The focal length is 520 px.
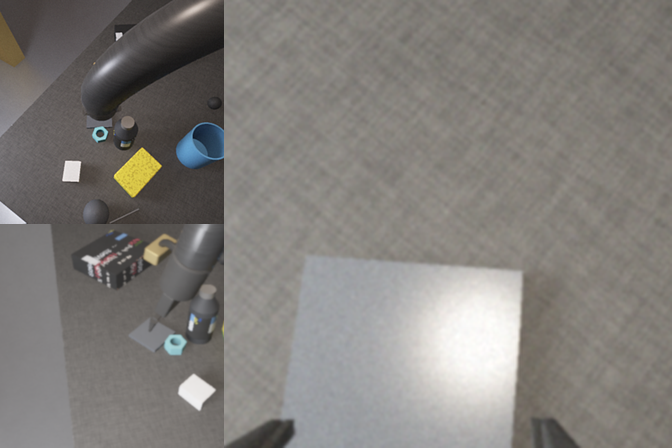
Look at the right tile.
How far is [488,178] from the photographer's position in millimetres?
191

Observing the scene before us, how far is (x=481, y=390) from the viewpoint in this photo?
0.554 ft

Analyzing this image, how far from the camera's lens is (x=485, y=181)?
19.1 centimetres

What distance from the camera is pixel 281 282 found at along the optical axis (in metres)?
0.19

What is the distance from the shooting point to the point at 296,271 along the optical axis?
0.623 feet

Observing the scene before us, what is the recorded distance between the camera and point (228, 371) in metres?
0.18

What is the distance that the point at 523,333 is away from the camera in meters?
0.18
